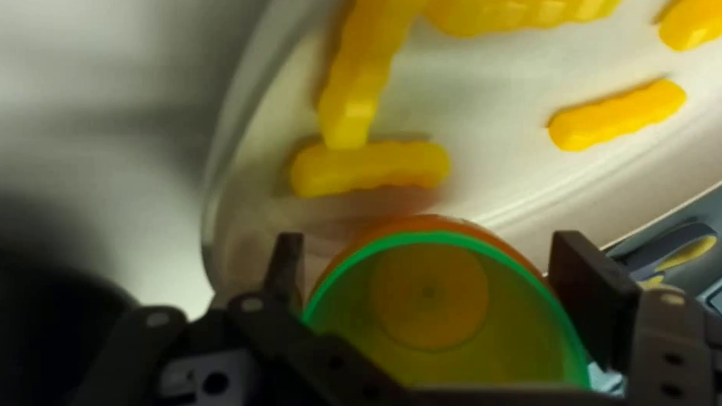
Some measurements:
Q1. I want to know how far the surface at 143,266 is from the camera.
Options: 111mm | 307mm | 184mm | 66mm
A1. 184mm

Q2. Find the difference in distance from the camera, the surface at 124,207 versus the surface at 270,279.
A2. 29mm

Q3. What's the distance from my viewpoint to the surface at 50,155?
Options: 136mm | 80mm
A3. 136mm

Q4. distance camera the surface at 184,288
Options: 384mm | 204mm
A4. 204mm

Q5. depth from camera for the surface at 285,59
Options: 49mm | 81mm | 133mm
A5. 133mm

